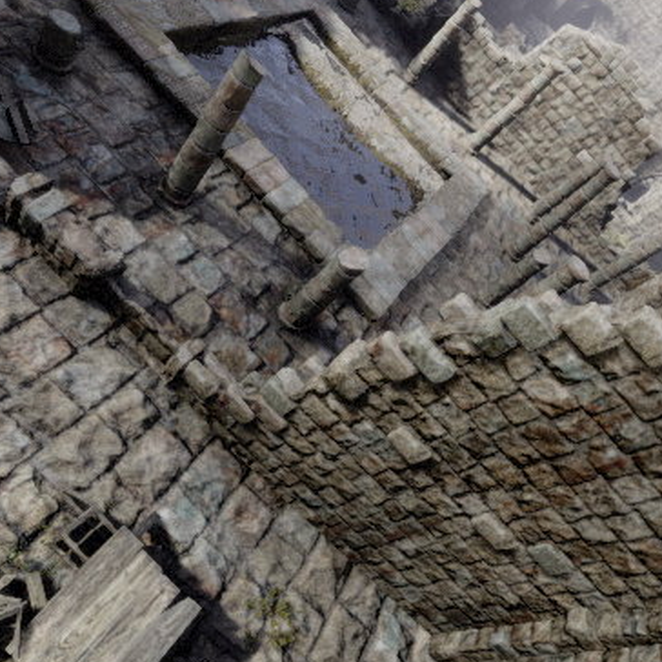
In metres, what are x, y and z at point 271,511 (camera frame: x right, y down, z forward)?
(-1.01, 3.09, 9.63)

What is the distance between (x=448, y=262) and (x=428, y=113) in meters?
7.68

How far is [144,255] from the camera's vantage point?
35.4 feet

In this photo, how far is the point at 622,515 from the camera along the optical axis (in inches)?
273

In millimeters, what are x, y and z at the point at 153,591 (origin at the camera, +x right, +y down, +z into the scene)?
(-2211, 3254, 6943)

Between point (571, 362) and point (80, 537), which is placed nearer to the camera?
point (571, 362)

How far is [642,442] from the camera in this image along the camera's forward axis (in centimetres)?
638

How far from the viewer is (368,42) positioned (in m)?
22.2

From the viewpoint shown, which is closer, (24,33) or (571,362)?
(571,362)

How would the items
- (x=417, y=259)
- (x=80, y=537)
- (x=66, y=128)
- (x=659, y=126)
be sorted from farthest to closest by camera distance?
(x=659, y=126) → (x=417, y=259) → (x=66, y=128) → (x=80, y=537)

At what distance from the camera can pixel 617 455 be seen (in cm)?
660

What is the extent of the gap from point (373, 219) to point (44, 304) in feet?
32.6

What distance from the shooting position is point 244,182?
13.5 metres

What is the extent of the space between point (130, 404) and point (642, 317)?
23.6 feet

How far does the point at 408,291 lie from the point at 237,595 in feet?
30.4

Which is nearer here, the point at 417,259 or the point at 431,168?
the point at 417,259

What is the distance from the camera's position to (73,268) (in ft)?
30.3

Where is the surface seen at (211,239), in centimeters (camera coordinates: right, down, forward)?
(-245, -184, 1207)

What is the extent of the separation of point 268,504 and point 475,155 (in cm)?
1748

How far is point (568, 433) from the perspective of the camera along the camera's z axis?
6.77m

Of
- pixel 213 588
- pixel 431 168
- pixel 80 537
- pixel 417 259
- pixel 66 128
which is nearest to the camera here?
pixel 80 537

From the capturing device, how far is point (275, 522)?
9.56 meters

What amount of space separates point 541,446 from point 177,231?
26.0ft
